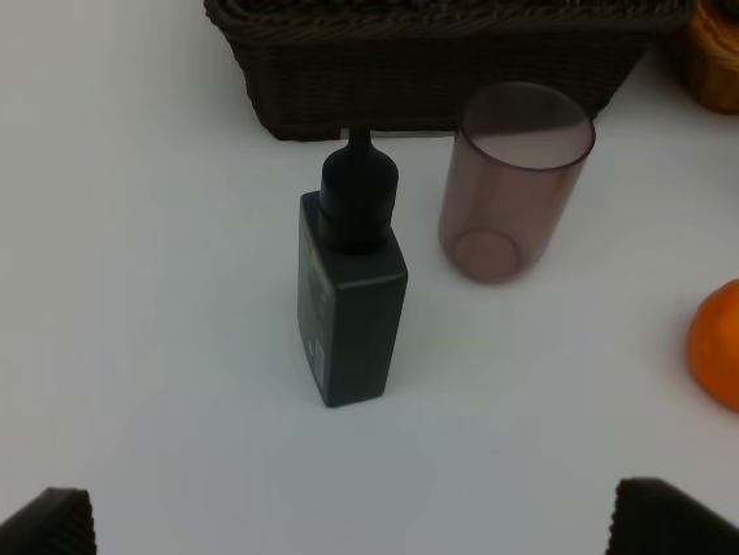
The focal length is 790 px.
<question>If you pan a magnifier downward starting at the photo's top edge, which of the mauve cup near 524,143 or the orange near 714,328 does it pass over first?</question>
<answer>the mauve cup</answer>
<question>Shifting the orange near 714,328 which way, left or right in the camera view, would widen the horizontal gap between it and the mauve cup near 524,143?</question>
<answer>right</answer>
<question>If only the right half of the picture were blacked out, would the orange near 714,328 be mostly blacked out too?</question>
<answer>yes</answer>
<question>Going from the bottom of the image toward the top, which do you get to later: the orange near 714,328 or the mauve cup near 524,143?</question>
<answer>the mauve cup</answer>
